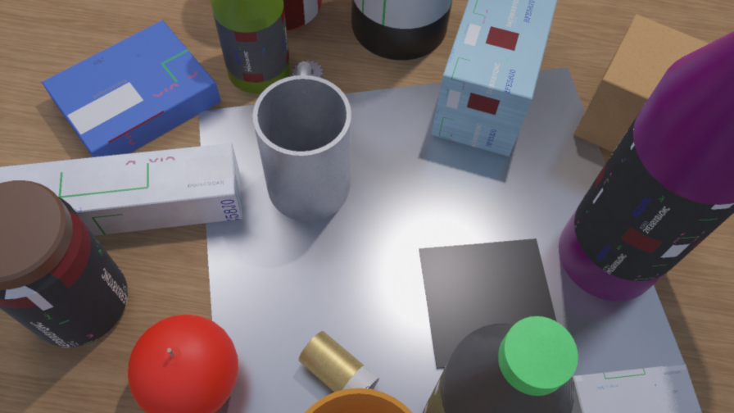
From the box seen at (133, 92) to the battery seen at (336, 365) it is 28 cm.
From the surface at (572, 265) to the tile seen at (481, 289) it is 7 cm.
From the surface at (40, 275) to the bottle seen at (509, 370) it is 26 cm.
